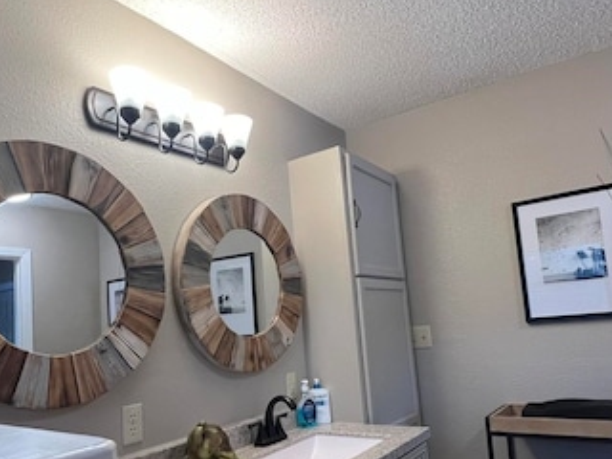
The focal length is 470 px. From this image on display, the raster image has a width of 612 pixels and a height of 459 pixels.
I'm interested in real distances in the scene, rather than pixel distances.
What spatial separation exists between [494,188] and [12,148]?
1.96 m

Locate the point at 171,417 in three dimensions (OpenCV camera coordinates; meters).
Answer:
(-0.44, 0.62, 1.46)

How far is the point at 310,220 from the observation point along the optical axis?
219 cm

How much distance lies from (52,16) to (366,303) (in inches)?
59.7

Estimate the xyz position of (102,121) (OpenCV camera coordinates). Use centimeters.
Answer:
(-63, -32, 149)

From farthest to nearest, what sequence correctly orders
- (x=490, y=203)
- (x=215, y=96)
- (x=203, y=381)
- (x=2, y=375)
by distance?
(x=490, y=203) > (x=215, y=96) > (x=203, y=381) > (x=2, y=375)

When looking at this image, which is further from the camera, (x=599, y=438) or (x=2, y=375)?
(x=599, y=438)

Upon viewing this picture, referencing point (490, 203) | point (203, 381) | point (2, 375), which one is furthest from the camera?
point (490, 203)

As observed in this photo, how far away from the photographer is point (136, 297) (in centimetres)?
142

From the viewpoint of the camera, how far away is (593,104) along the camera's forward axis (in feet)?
7.04

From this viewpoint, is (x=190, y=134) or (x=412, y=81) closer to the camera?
(x=190, y=134)

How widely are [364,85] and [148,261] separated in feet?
4.43

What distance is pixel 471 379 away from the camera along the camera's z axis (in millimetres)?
2208

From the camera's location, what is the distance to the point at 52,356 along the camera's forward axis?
117 cm

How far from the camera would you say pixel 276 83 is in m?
2.22

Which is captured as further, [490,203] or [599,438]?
[490,203]

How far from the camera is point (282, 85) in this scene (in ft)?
7.35

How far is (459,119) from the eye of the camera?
244 centimetres

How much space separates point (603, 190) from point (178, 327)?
5.96 feet

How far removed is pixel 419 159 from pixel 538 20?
80cm

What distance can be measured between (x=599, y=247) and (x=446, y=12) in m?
1.14

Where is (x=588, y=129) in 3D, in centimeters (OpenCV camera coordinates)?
(122, -41, 214)

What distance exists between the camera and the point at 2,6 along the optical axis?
133 centimetres
